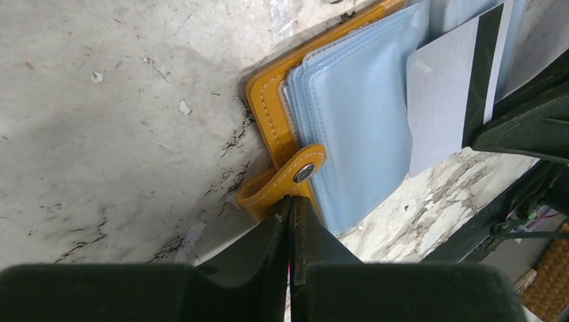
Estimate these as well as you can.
I need to know: is point (x=20, y=57) nearer the camera than point (x=398, y=68) is?

yes

what depth is point (x=349, y=27) at
I need it in centimeters.

roughly 11.9 centimeters

Which is at less depth: point (x=12, y=45) or point (x=214, y=178)?

point (x=12, y=45)

Depth reading at point (x=65, y=45) (centimeters)?

roughly 8.1 centimeters

Point (x=58, y=91) — depth (centimeters)?

roughly 8.5 centimeters

